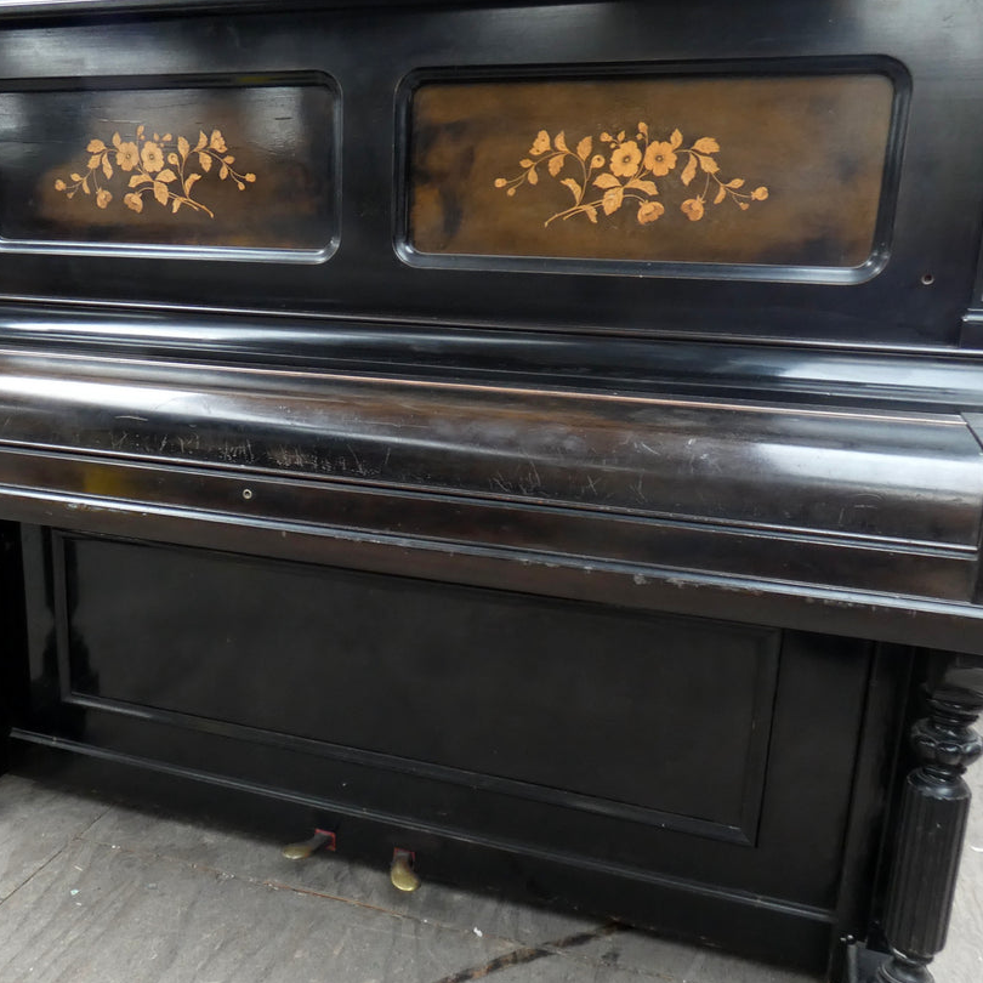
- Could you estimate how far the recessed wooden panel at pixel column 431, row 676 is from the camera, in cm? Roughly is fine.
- The depth is 181 cm.
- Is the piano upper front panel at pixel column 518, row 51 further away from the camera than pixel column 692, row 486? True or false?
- True
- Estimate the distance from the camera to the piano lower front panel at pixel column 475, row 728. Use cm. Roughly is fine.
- Roughly 180 cm.
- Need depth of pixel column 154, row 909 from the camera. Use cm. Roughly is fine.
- It's 185 cm away.
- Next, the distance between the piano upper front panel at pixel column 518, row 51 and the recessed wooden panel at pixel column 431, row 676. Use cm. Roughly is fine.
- It comes to 81 cm.
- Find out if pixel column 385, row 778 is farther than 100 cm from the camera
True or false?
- True
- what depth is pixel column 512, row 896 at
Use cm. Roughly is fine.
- 188 cm or so.
